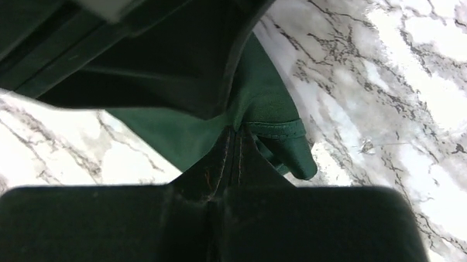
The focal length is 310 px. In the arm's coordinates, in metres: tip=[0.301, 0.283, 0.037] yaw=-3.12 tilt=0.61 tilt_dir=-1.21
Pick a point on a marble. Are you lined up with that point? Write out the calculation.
Marble: pixel (379, 38)
Where the gripper would land if lowered straight down: (247, 117)
Error right in the image ~ 0.064 m
Error up in the image ~ 0.045 m
Image right, in the arm's axes = (cos(yaw), sin(yaw)) = (cos(-3.12), sin(-3.12)) = (-1.000, -0.022)
Image up, in the arm's axes = (-sin(yaw), cos(yaw)) = (0.022, -1.000)
Move = error right * image right + error up * image up = 0.064 * (-1.000, -0.022) + 0.045 * (0.022, -1.000) = (-0.063, -0.046) m
Target = tip + move = (0.301, 0.283) + (-0.063, -0.046) = (0.238, 0.237) m
Length of the move = sqrt((-0.063)**2 + (-0.046)**2) = 0.078 m
Lined up (within 0.02 m)? 0.078 >= 0.02, so no
